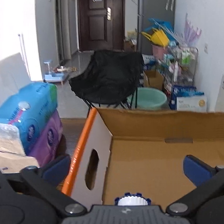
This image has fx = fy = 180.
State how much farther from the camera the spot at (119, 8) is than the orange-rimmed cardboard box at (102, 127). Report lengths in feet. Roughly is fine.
The difference in camera distance, the spot at (119, 8) minus the orange-rimmed cardboard box at (102, 127), is 11 ft.

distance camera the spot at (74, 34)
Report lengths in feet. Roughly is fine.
The camera is separated from the spot at (74, 34) by 13 ft.

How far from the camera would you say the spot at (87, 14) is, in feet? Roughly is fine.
From where the picture was taken, the spot at (87, 14) is about 13 ft away.

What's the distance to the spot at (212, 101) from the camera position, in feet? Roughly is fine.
The image puts the spot at (212, 101) at a depth of 4 ft.

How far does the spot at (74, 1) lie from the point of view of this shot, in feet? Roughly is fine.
From the lens, the spot at (74, 1) is about 12 ft away.

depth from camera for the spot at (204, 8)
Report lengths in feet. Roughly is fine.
The spot at (204, 8) lies at roughly 4 ft from the camera.

